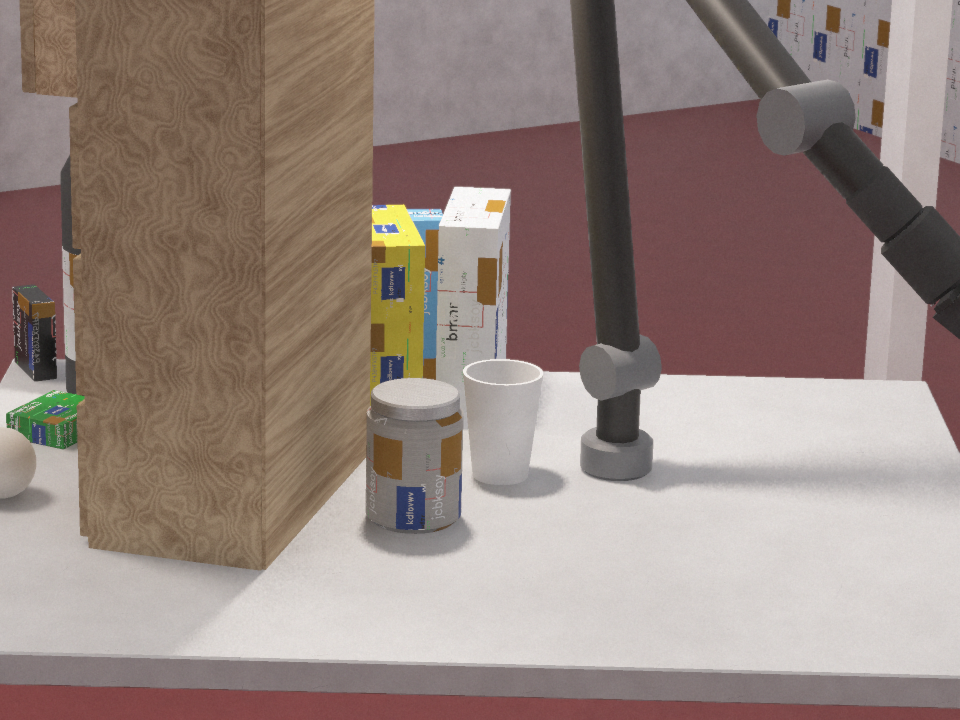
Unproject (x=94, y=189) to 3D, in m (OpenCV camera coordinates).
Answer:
(-0.328, -0.145, 2.251)

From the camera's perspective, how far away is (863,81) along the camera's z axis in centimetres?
667.6

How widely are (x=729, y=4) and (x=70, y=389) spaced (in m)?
0.894

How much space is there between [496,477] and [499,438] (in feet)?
0.137

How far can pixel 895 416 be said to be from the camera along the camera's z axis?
9.006 feet

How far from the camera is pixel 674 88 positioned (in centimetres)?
687.1

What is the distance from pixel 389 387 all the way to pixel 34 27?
1.518 ft

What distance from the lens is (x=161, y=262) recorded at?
2.255 metres

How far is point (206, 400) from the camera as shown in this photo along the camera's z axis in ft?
7.494

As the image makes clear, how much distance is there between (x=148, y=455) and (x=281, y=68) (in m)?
0.364

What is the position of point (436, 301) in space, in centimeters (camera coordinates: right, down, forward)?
(-4.5, -6.1, 276.2)

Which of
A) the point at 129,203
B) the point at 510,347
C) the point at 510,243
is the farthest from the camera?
the point at 510,243

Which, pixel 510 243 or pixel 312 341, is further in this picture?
pixel 510 243

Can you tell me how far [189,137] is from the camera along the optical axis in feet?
7.262

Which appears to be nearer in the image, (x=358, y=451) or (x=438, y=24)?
(x=358, y=451)

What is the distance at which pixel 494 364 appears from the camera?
255.6cm

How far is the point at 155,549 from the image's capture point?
92.22 inches
